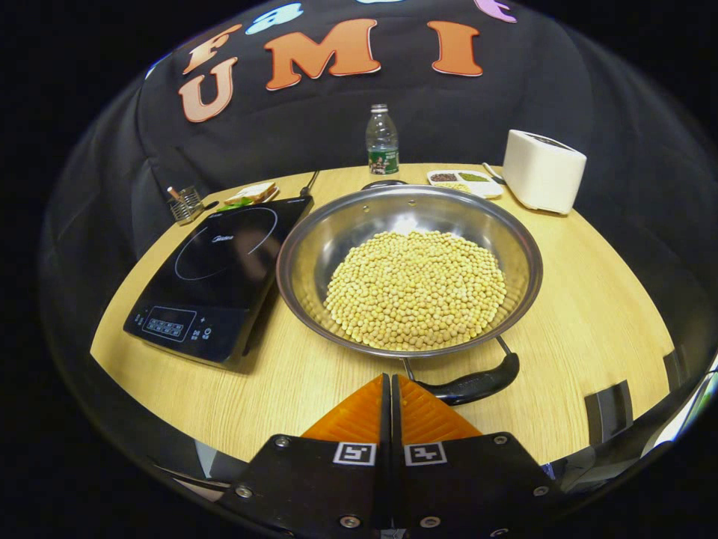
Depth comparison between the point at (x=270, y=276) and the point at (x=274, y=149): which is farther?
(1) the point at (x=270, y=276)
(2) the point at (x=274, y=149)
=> 2
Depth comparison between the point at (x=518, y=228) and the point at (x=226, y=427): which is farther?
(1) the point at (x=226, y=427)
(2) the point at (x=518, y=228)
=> 2
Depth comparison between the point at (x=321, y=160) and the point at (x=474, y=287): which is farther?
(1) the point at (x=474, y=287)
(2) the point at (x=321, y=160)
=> 2
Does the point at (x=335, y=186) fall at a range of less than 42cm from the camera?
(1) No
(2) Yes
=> 1
